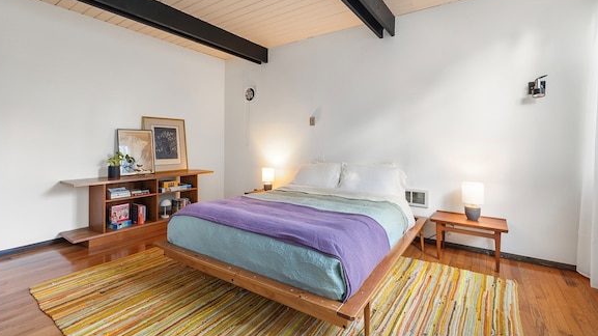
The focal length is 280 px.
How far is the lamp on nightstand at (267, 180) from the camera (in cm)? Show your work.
Endpoints: (267, 167), (267, 190)
Real size: about 35.8 cm
Size in the image = 190 - 167 = 23 px
Depth = focal length * real size / size in the image = 280 * 35.8 / 23 = 435.8 cm
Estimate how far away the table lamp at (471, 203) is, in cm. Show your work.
Endpoints: (472, 182), (472, 221)
Real size: about 38.9 cm
Size in the image = 221 - 182 = 39 px
Depth = focal length * real size / size in the image = 280 * 38.9 / 39 = 279.3 cm
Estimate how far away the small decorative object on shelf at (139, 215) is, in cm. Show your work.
Endpoints: (138, 203), (138, 224)
Real size: about 26.6 cm
Size in the image = 224 - 203 = 21 px
Depth = focal length * real size / size in the image = 280 * 26.6 / 21 = 354.7 cm
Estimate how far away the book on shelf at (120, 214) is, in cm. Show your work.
Endpoints: (109, 213), (129, 213)
Real size: about 24.7 cm
Size in the image = 129 - 109 = 20 px
Depth = focal length * real size / size in the image = 280 * 24.7 / 20 = 345.8 cm
